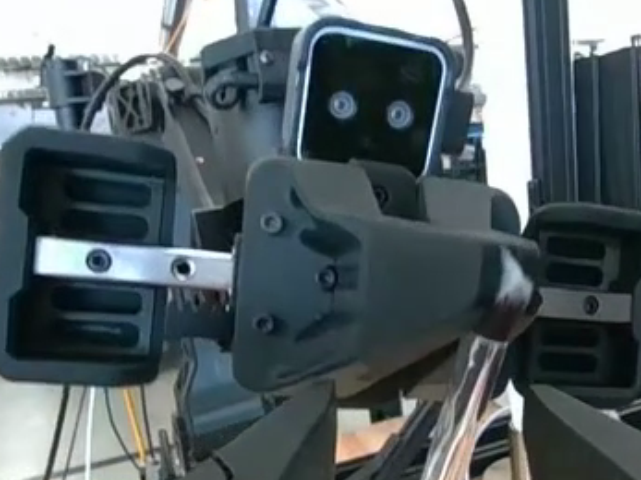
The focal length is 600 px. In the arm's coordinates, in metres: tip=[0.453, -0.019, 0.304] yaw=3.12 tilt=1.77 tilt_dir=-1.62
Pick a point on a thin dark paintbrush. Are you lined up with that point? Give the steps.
Thin dark paintbrush: pixel (449, 462)
Going straight down, the gripper lands at: (432, 407)
Error right in the picture ≈ 0.002 m
Error up in the picture ≈ 0.002 m
Picture right, in the arm's axes = (cos(yaw), sin(yaw)) = (cos(3.12), sin(3.12)) = (-1.000, 0.022)
Picture up, in the arm's axes = (-sin(yaw), cos(yaw)) = (-0.022, -1.000)
Move = error right × picture right + error up × picture up = 0.002 × (-1.000, 0.022) + 0.002 × (-0.022, -1.000) = (-0.002, -0.002) m
Target = tip + move = (0.453, -0.019) + (-0.002, -0.002) = (0.451, -0.021) m
Distance to move = √((-0.002)² + (-0.002)²) = 0.003 m
Lined up (within 0.02 m)? 0.003 < 0.02, so yes
